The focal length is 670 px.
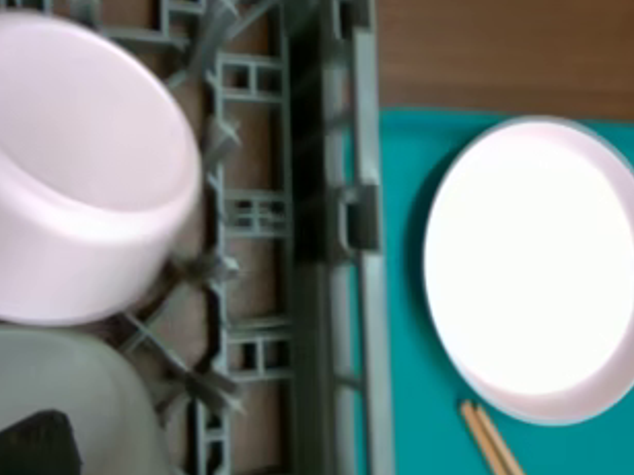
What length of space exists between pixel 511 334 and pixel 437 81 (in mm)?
163

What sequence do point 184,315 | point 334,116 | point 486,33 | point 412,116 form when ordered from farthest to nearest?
point 486,33, point 412,116, point 184,315, point 334,116

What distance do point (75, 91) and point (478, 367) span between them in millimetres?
262

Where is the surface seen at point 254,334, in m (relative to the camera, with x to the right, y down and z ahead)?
(-0.030, 0.048, 0.342)

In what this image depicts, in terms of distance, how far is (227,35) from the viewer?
338mm

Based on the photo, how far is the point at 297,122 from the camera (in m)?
0.348

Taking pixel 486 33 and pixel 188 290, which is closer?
pixel 188 290

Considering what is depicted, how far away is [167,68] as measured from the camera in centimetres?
34.9

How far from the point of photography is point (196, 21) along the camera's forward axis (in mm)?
351

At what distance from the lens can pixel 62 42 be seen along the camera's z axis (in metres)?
0.253

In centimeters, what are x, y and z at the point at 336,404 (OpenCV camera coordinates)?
(0.9, 7.2, 29.5)

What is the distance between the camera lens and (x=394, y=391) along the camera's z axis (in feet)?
1.241

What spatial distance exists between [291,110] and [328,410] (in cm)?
15.4

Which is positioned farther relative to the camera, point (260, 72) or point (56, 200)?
point (260, 72)

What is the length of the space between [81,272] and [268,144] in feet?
0.468

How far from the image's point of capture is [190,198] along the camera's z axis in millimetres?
270

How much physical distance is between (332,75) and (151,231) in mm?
116

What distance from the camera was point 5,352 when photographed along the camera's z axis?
0.817 feet

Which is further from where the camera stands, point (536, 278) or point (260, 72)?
point (536, 278)

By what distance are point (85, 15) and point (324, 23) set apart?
115 mm

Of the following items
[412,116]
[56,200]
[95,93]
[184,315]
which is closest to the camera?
[56,200]

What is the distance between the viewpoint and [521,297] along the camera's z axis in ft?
1.331

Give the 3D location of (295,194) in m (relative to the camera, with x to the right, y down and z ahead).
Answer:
(-0.010, -0.022, 0.347)
